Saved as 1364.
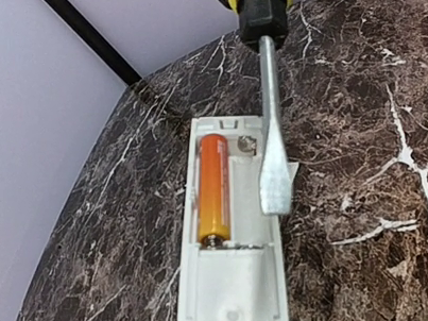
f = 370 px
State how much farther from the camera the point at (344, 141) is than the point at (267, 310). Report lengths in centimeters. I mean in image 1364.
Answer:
Approximately 25.1 centimeters
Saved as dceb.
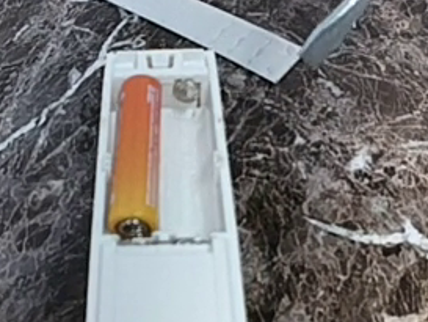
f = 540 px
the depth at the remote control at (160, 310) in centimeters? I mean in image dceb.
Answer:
Approximately 9.2 centimeters
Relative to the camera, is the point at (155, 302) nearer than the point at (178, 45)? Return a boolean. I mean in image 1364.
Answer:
True
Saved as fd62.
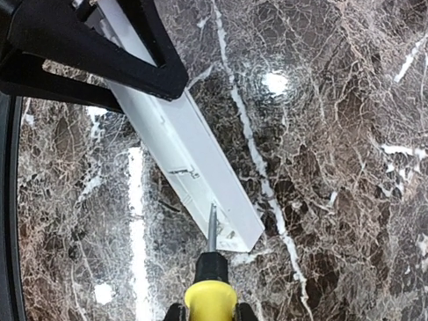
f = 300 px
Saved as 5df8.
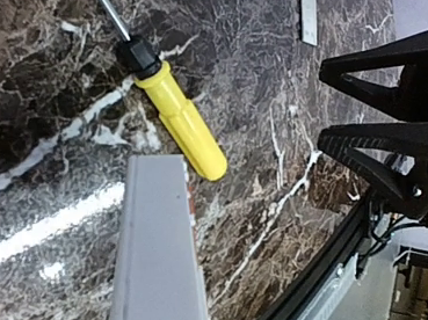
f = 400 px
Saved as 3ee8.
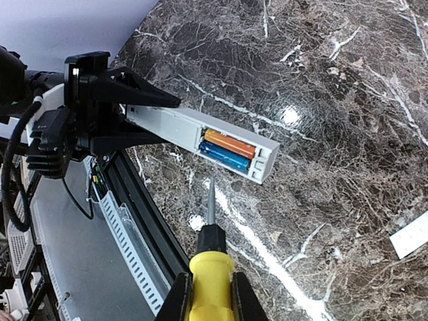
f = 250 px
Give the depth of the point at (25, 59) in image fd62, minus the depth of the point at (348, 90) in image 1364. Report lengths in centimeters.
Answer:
-26.2 centimeters
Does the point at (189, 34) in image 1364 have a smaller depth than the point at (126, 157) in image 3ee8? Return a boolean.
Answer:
False
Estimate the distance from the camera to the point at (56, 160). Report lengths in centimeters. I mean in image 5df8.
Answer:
Approximately 16.5 centimeters
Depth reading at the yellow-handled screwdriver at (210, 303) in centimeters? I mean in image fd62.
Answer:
Approximately 9.1 centimeters
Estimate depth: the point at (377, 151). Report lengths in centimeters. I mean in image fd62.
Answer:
Approximately 19.2 centimeters
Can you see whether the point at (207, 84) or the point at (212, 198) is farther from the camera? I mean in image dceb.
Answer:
The point at (207, 84)
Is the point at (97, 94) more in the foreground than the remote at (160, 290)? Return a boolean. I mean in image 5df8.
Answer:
False
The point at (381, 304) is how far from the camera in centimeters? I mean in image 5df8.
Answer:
Approximately 81.0 centimeters
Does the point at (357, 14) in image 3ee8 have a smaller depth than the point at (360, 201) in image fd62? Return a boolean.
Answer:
False
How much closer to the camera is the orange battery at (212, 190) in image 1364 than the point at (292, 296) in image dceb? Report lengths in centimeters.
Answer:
10.0 centimeters
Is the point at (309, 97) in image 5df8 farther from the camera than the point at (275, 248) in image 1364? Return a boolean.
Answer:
True
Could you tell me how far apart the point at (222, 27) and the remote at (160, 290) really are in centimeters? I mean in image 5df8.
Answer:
Approximately 19.4 centimeters
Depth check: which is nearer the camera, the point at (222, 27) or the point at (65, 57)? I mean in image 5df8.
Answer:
The point at (65, 57)
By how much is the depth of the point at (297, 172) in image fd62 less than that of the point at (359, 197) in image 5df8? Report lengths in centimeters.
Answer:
33.0 centimeters
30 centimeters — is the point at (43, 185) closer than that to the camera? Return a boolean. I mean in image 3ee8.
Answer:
False
